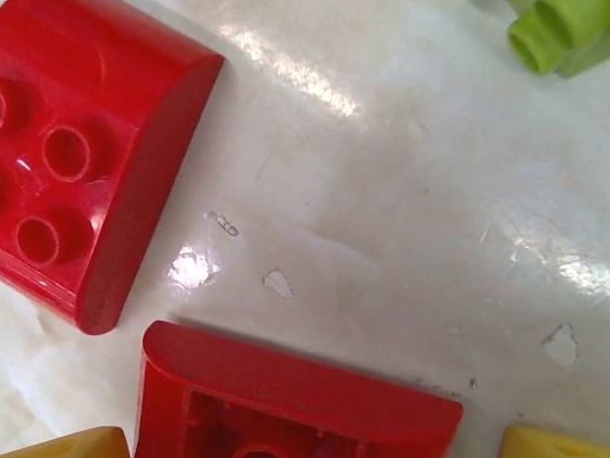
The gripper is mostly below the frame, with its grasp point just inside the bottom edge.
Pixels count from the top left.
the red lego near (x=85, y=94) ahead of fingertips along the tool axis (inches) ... 0.5
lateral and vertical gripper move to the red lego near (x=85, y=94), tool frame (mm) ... 37 left, 66 up
